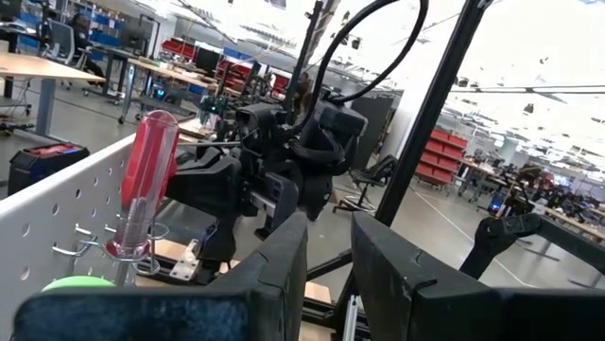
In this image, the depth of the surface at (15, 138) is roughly 9 feet.
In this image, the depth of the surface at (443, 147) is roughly 17 feet.
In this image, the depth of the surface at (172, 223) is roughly 8 feet.
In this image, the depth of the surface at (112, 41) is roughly 15 feet.
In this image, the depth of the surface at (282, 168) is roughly 1 foot.
